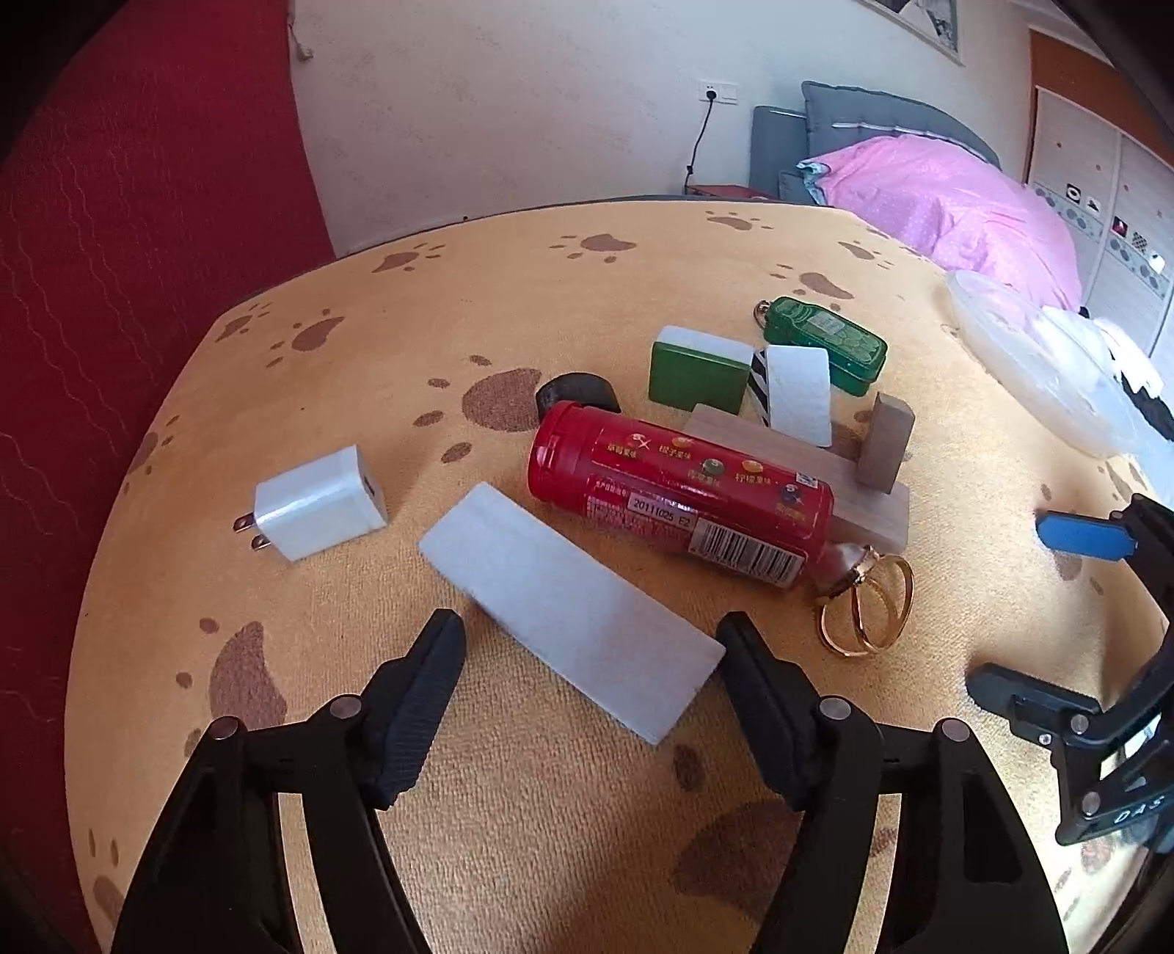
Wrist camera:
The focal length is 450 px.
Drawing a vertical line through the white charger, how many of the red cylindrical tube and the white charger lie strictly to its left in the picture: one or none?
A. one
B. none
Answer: B.
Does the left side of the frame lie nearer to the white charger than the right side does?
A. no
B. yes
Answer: B.
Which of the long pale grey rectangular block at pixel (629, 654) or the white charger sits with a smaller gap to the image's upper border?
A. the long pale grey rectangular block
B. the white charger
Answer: B.
